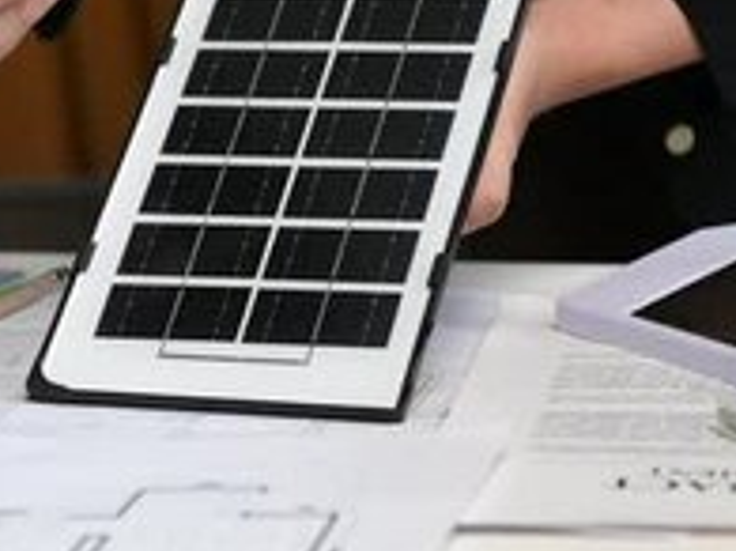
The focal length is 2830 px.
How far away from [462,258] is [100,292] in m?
0.35

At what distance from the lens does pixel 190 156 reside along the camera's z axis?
121 centimetres

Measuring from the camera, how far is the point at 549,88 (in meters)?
1.34

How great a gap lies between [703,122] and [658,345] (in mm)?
327

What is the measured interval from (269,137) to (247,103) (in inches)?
0.9

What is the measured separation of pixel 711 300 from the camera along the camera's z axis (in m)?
1.20

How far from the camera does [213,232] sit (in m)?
1.18

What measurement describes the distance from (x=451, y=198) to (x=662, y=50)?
26 cm

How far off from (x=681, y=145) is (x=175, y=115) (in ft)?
1.20

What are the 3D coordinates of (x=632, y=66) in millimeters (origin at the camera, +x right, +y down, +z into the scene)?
(129, -102, 1383)

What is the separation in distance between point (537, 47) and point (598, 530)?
39 cm

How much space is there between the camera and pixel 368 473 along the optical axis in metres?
1.04

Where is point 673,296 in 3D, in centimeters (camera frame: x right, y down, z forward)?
(13, 1, 122)

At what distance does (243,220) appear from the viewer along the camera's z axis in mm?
1180

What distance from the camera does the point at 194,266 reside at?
1.17 metres

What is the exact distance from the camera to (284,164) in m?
1.19

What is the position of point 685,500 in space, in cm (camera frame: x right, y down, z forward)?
(11, 8, 100)

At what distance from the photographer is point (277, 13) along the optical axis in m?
1.24
